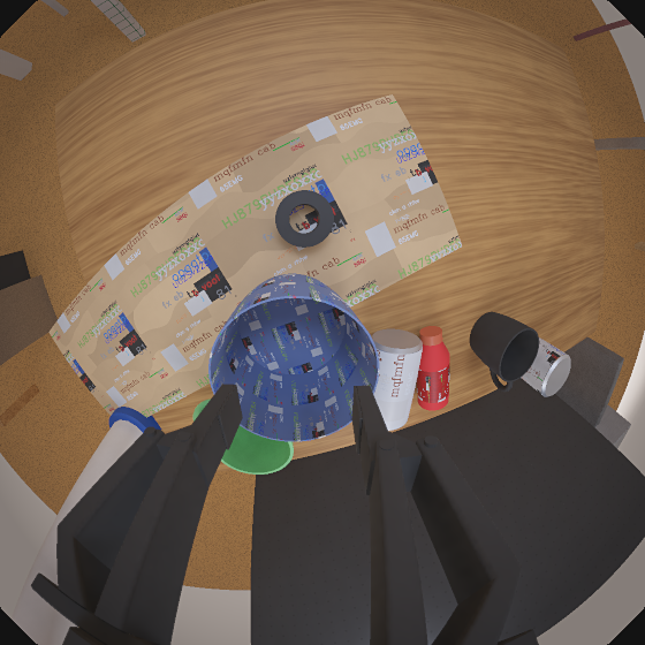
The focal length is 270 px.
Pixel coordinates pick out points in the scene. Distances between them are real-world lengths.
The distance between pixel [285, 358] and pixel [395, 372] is 0.135 metres.
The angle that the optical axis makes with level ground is 68°.
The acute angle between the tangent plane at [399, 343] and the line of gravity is 1°.
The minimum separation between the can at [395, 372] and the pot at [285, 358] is 0.022 metres.
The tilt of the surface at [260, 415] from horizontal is 89°.
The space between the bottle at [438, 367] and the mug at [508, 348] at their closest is 0.052 metres.
